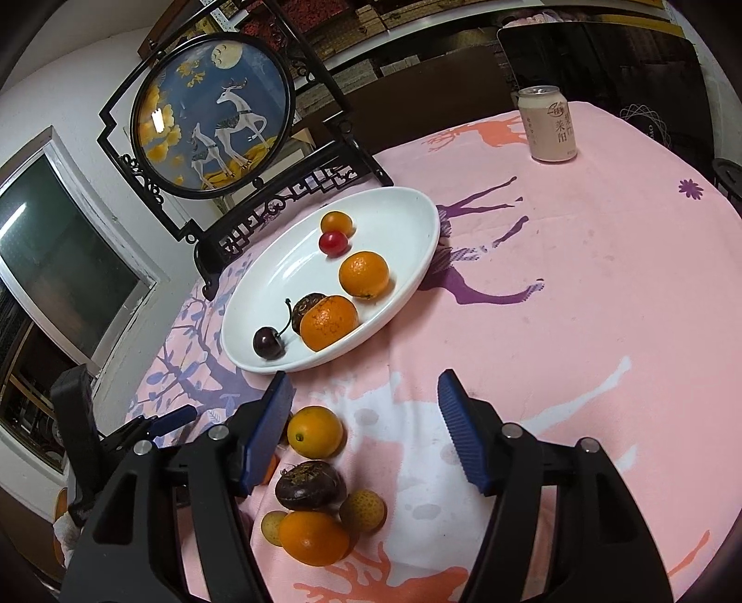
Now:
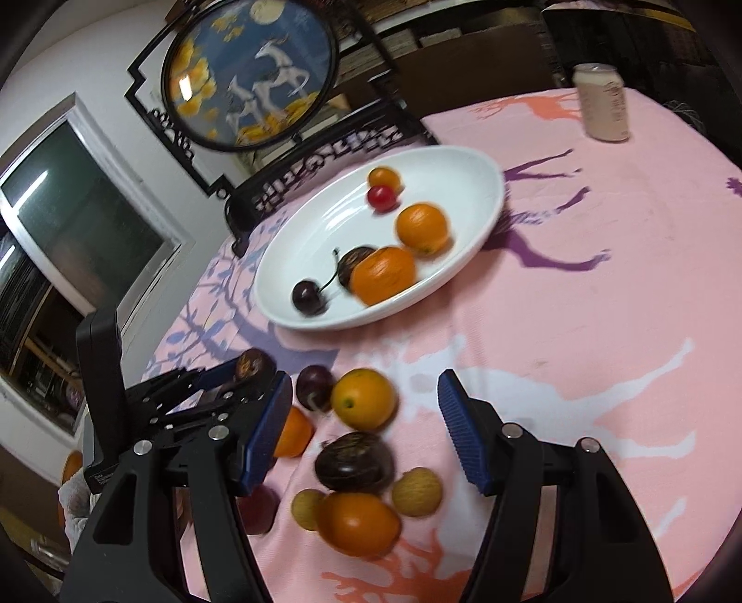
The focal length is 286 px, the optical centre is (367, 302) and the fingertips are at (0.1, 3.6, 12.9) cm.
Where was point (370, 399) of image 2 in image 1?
[318, 432]
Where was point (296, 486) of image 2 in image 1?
[265, 509]
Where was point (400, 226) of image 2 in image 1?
[343, 275]
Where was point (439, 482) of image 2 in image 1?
[382, 502]
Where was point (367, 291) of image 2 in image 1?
[311, 339]
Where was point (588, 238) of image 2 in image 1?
[523, 268]
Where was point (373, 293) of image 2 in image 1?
[317, 341]
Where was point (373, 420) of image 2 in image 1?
[323, 451]
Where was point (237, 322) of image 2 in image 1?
[209, 364]
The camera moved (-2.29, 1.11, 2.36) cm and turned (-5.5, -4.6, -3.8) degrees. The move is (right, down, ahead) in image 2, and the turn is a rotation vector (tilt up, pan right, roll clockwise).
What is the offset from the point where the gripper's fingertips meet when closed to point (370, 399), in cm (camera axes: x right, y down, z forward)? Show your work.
In image 1: (318, 432)
Lens distortion: too large to triangulate
Depth by eye ≈ 14.0 cm
Right of the camera ≈ 0.2 cm
Down from the camera ≈ 4.9 cm
From the fingertips = (right, down, depth) − fingertips = (0.2, 4.9, 14.0) − (0.1, 3.6, 12.9) = (0.1, 1.3, 1.1) cm
Is that point where the fingertips would close? maybe
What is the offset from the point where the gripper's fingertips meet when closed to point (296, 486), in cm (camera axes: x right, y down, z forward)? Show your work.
In image 1: (265, 509)
Lens distortion: too large to triangulate
Depth by eye ≈ 14.6 cm
Right of the camera ≈ -4.4 cm
Down from the camera ≈ 11.4 cm
From the fingertips = (right, down, depth) − fingertips = (-4.4, 11.4, 14.6) − (0.1, 3.6, 12.9) = (-4.5, 7.8, 1.7) cm
Is that point where the fingertips would close? no
